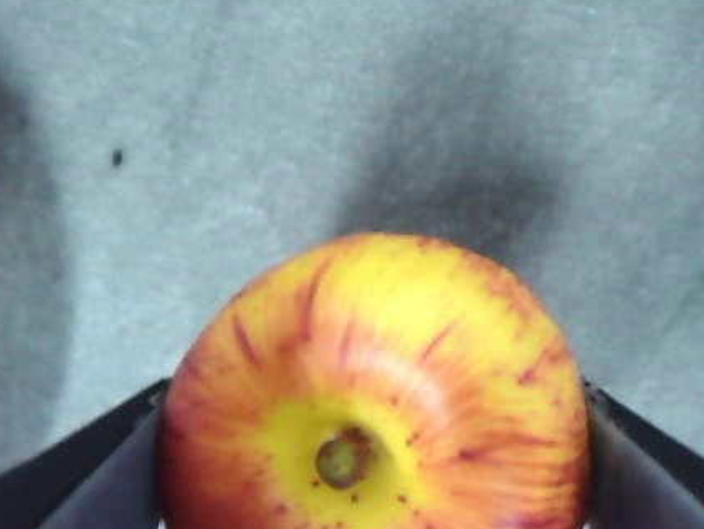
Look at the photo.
From the viewpoint of this photo, the surface at (675, 71) is 0.160 metres away.
From the viewpoint of this photo, the surface at (435, 252) is 0.113 metres away.
From the viewpoint of this photo, the surface at (129, 262) is 0.177 metres away.
From the viewpoint of this photo, the surface at (442, 357) is 0.103 metres away.
From the viewpoint of this photo, the surface at (146, 118) is 0.175 metres away.
From the viewpoint of this photo, the surface at (283, 357) is 0.108 metres away.
The camera sees the surface at (237, 141) at a depth of 0.173 metres.
The surface at (435, 252) and the surface at (237, 141) are 0.076 metres apart.
